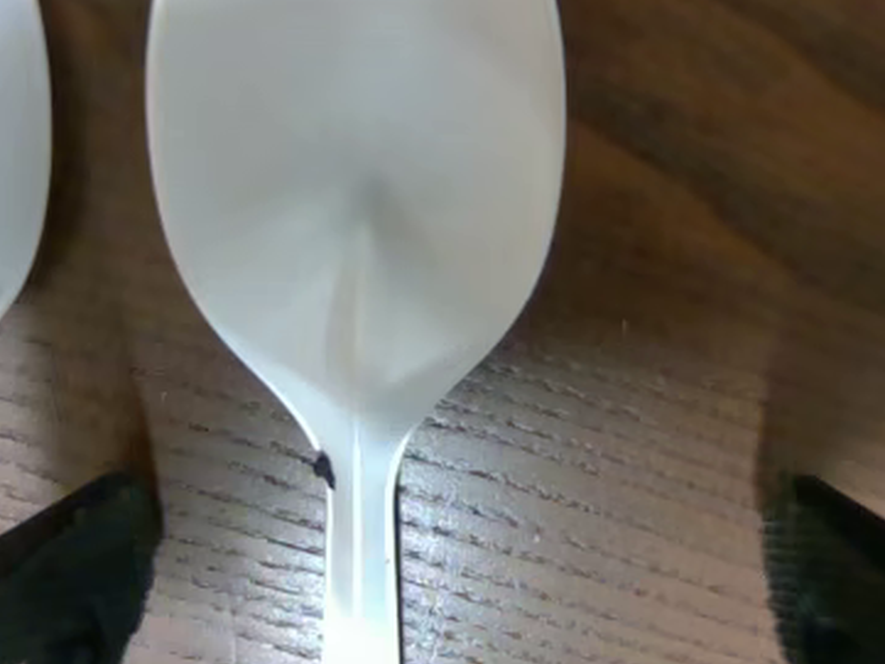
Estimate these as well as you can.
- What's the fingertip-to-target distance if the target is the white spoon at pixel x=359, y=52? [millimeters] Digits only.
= 56
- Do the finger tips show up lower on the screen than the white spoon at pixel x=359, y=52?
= yes
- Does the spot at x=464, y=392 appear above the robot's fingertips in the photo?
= yes
